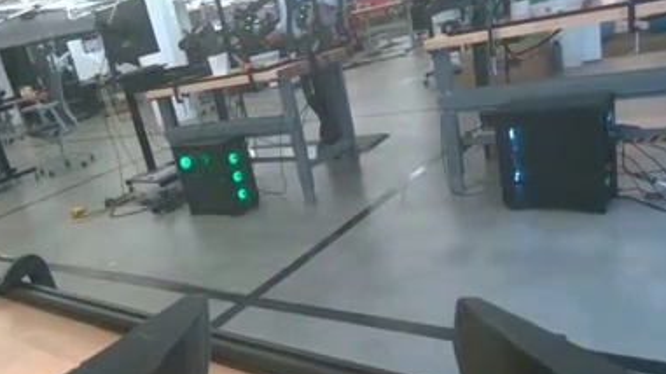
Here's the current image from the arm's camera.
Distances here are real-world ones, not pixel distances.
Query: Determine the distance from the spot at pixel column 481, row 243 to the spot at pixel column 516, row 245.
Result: 0.15 meters
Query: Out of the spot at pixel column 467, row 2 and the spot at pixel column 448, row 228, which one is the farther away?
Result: The spot at pixel column 467, row 2
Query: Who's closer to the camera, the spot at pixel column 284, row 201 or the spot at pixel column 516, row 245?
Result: The spot at pixel column 516, row 245
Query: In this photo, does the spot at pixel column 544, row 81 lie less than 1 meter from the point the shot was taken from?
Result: No
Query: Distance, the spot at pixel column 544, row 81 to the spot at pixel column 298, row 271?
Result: 1.57 meters
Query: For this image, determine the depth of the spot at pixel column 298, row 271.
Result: 2.54 meters
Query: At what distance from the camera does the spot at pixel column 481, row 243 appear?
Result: 2.49 meters
